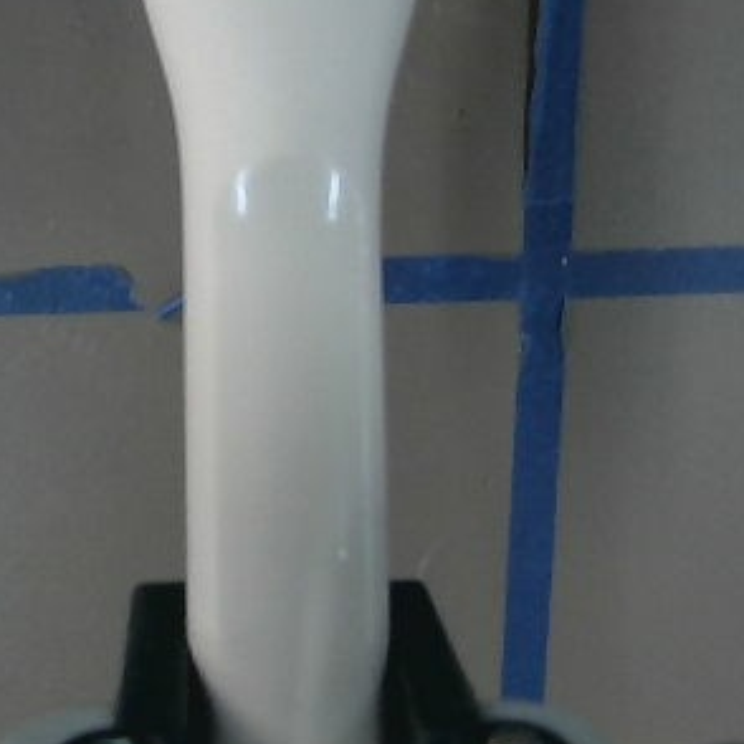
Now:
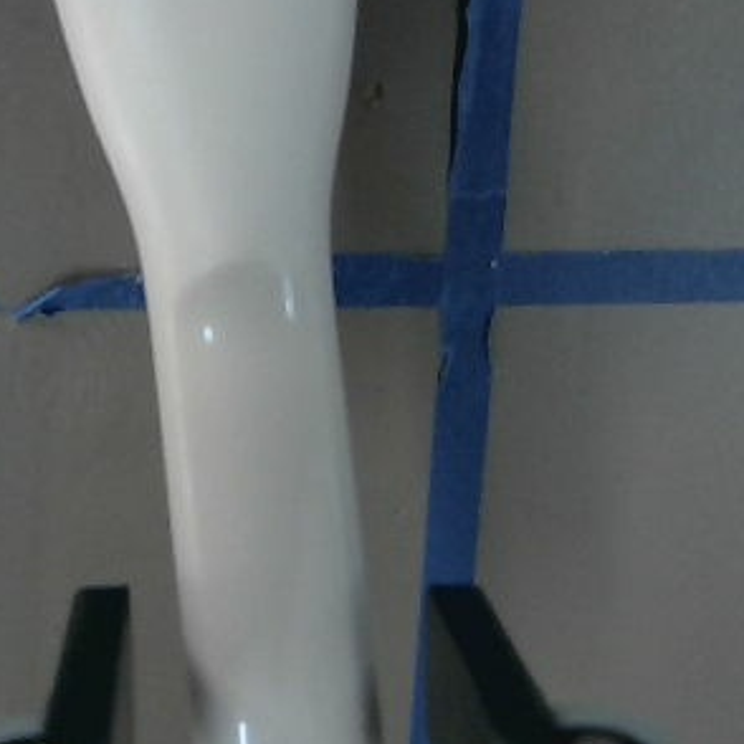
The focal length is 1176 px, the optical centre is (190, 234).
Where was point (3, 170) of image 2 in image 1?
[149, 191]
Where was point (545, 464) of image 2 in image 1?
[615, 438]
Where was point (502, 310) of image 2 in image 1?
[572, 302]
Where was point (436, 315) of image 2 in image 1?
[515, 307]
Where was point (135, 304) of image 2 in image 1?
hidden
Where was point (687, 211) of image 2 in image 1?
[729, 212]
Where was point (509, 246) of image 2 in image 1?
[577, 246]
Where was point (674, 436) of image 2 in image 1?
[727, 411]
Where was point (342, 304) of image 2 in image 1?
[436, 300]
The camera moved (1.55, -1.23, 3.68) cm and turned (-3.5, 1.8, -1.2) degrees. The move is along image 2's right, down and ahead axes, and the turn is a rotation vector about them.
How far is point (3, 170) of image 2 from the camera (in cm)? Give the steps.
In image 1: (149, 191)
Lens distortion: small
Without the rotation = (149, 191) rotated by (3.5, -1.8, 1.2) degrees = (113, 117)
Parallax in x = 113 - 3 = 110 px
Pixels from centre = 113 - 190 = -77 px
Depth = (focal length * move right - pixels from centre * move ahead) / parallax = (1176 * 1.55 - (-77) * 3.68) / 110 = (1822.8 - (-283.36)) / 110 = 2106.16 / 110 = 19.1 cm
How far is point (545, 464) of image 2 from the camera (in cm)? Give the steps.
In image 1: (615, 438)
Lens distortion: small
Without the rotation = (615, 438) rotated by (3.5, -1.8, 1.2) degrees = (567, 371)
Parallax in y = 371 - 464 = -93 px
Pixels from centre = 371 - 234 = 137 px
Depth = (focal length * move down - pixels from centre * move ahead) / parallax = (1176 * (-1.23) - 137 * 3.68) / (-93) = (-1446.48 - 504.16) / (-93) = -1950.64 / (-93) = 21.0 cm
